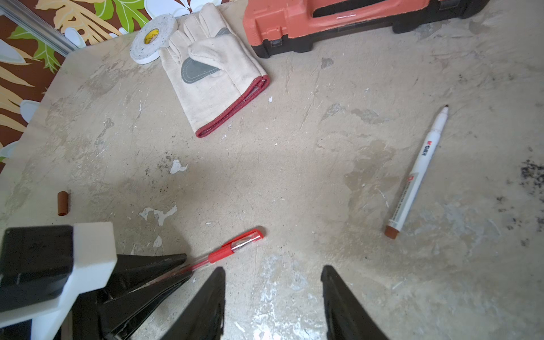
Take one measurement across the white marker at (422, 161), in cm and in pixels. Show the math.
Actual size ~ 13.0 cm
Edge pixels: (389, 237), (447, 105)
Size in pixels = sqrt((447 - 389)**2 + (237 - 105)**2) = 144 px
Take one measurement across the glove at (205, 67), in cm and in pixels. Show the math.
Actual size ~ 13.1 cm
Edge pixels: (175, 91), (241, 41)
Size in pixels = sqrt((241 - 175)**2 + (91 - 41)**2) = 83 px
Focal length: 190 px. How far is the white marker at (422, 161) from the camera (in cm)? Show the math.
Depth = focal length * actual size / size in pixels = 190 * 13.0 / 144 = 17.2 cm
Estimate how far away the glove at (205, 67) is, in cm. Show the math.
Depth = focal length * actual size / size in pixels = 190 * 13.1 / 83 = 30.0 cm
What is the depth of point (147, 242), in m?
0.254
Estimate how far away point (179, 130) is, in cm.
30.2
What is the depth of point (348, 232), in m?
0.181
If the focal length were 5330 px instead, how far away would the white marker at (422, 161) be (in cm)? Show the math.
Depth = focal length * actual size / size in pixels = 5330 * 13.0 / 144 = 481.2 cm
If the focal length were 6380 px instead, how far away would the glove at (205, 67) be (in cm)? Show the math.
Depth = focal length * actual size / size in pixels = 6380 * 13.1 / 83 = 1007.0 cm
